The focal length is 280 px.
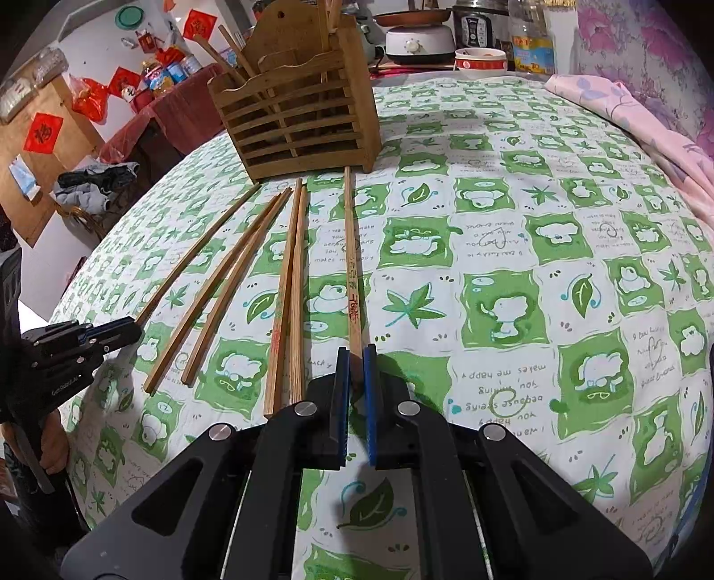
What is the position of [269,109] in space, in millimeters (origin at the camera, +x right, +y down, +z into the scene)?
(-83, -165, 210)

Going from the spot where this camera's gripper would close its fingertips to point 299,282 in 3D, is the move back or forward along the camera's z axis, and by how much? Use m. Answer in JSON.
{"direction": "forward", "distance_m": 0.035}

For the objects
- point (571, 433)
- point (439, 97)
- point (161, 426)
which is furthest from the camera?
point (439, 97)

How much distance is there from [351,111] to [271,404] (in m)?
0.22

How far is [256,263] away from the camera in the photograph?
19.2 cm

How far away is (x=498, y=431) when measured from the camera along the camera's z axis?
0.06 m

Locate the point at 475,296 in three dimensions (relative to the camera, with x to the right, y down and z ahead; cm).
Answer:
(6.0, 0.5, 13.1)

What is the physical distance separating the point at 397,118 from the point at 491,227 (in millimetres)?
242

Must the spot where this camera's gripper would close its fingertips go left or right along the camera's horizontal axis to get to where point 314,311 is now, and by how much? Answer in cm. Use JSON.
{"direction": "left", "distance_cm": 2.5}

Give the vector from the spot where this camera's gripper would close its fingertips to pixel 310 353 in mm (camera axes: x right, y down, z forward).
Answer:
(-25, -2, 7)

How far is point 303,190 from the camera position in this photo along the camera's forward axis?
0.23 metres

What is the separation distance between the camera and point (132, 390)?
0.14 meters

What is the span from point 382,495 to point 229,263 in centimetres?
19.1

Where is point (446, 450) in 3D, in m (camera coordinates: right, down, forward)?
(0.022, 0.041, 0.057)

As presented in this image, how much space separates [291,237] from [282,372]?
101 mm

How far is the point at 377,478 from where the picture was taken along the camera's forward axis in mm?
90

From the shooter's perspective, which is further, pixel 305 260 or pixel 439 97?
pixel 439 97

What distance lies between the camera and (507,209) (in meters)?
0.16

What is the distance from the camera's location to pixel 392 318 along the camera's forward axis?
0.448 feet

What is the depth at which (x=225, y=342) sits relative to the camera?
0.504 feet

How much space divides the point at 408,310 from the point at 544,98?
0.46 metres

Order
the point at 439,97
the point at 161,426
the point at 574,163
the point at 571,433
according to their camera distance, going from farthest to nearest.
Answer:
the point at 439,97
the point at 574,163
the point at 161,426
the point at 571,433

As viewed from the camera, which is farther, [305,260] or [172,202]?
[172,202]

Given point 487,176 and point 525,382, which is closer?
point 525,382

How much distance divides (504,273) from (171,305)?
242mm

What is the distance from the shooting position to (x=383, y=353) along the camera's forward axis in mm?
126

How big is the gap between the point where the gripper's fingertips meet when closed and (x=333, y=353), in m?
0.01
